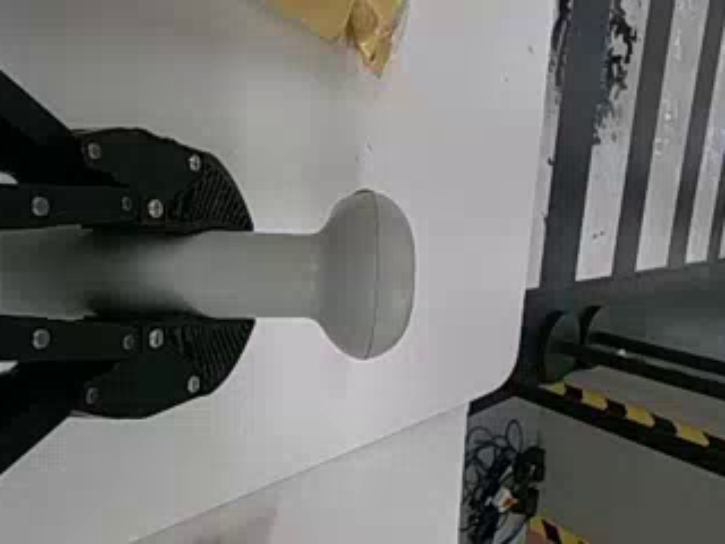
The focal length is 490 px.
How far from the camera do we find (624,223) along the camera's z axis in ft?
7.959

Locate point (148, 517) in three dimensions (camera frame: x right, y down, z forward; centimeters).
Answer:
(-11.3, 13.1, 27.2)

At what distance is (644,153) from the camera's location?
96.38 inches

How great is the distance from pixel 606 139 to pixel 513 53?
6.691 feet

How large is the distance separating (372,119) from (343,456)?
0.272 m

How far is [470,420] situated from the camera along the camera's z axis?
1.809 meters

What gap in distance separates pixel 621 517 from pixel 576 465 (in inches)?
9.86

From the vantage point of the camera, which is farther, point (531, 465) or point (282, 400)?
point (531, 465)

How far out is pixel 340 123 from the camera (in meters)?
0.307

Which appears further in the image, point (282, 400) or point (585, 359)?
point (585, 359)

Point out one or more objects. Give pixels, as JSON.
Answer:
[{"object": "scanner", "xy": [363, 275]}]

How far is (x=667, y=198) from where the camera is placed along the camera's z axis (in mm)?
2779

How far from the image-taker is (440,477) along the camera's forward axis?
0.511m

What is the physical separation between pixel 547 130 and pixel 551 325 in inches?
32.19

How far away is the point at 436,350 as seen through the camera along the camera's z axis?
1.325 feet

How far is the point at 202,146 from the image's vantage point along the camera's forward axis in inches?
10.05

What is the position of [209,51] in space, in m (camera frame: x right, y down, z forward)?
(-0.075, -0.109, 0.250)

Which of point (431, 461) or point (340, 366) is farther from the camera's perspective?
point (431, 461)
